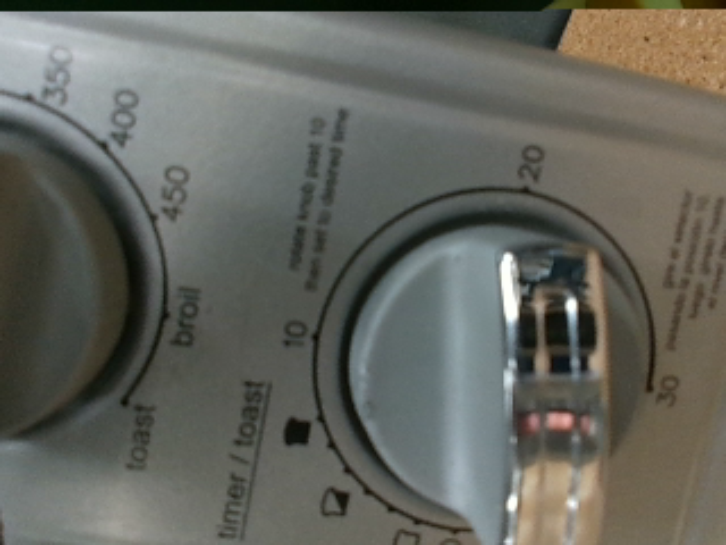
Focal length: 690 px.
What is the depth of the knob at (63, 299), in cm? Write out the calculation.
Physical size ~ 2.8 cm
Endpoints: (63, 157), (63, 407)
Apparent size = 407 - 157 = 250 px
Depth = focal length * physical size / apparent size = 690 * 2.8 / 250 = 7.7 cm
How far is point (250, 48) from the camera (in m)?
0.08
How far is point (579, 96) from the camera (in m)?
0.08
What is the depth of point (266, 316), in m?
0.08
